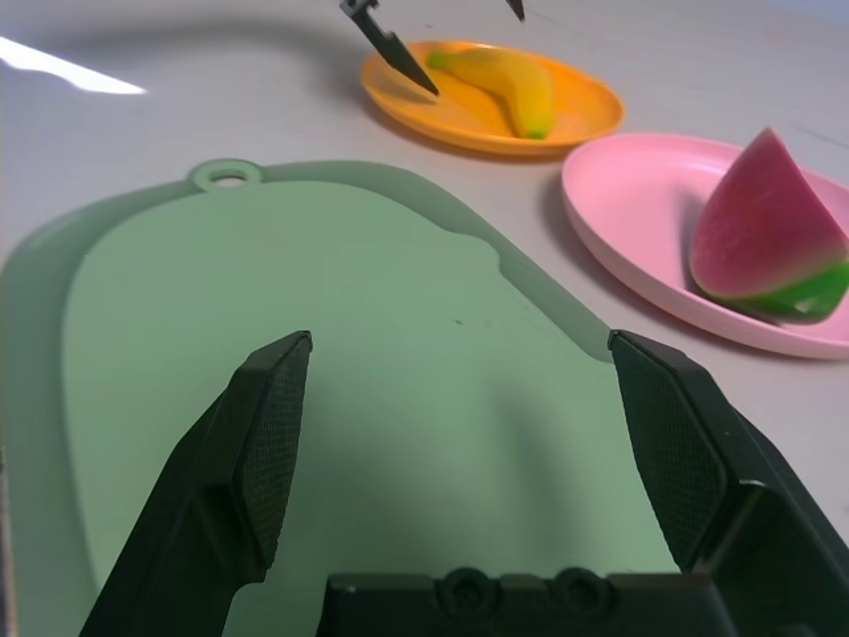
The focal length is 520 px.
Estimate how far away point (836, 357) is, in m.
0.210
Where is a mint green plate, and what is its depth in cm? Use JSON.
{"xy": [464, 438], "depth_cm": 18.6}
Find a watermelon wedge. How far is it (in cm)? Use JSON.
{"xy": [771, 248], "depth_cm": 22.3}
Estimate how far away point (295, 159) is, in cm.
31.6
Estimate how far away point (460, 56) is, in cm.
43.9
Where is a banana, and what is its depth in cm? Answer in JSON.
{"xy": [511, 76], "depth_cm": 40.2}
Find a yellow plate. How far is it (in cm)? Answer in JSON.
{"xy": [467, 118], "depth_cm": 38.7}
